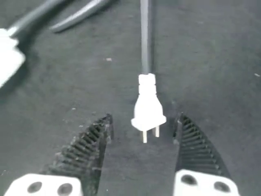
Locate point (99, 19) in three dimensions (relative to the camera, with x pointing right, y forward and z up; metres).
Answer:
(-0.018, 0.118, 0.048)

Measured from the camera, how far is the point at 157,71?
0.131 m

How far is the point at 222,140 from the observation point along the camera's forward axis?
15.5 cm

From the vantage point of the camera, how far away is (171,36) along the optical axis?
122mm

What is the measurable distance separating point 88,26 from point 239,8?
0.096 m

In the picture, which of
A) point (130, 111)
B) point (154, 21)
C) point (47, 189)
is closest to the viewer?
point (47, 189)

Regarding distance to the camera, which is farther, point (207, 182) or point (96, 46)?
point (96, 46)

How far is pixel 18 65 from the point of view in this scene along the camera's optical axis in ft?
0.419

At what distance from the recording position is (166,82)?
0.135 m

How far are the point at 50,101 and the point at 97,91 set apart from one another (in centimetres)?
3.7

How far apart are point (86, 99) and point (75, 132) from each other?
33 mm

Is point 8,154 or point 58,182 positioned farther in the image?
point 8,154

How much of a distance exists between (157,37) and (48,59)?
0.247 feet

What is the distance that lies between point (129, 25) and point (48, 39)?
5.4cm

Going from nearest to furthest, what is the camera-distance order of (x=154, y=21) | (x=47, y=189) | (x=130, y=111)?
1. (x=47, y=189)
2. (x=154, y=21)
3. (x=130, y=111)

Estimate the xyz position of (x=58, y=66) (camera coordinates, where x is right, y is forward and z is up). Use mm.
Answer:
(-49, 130, 20)

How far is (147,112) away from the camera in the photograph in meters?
0.119

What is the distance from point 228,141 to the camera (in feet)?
0.511

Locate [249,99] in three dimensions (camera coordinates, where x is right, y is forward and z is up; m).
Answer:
(0.091, 0.140, -0.003)

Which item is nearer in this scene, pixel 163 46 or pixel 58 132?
pixel 163 46

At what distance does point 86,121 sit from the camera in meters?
0.148

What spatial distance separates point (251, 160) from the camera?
0.165 metres
